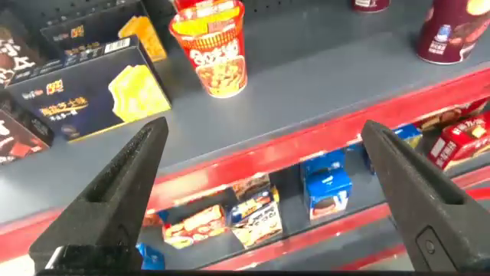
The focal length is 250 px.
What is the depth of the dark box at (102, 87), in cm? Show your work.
Real span ≈ 16.2 cm
Opposite edges: (30, 111), (155, 70)
Apparent span = √((155 − 30)² + (111 − 70)²) = 132 px
Depth = focal length × real span ÷ apparent span = 250 × 16.2 ÷ 132 = 30.7 cm
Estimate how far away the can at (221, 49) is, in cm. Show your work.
Real span ≈ 7.5 cm
Opposite edges: (184, 51), (244, 48)
Apparent span = √((244 − 184)² + (51 − 48)²) = 60 px
Depth = focal length × real span ÷ apparent span = 250 × 7.5 ÷ 60 = 31.2 cm
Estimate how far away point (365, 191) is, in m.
0.680
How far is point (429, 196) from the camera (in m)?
0.077
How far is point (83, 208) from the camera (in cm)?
7.3
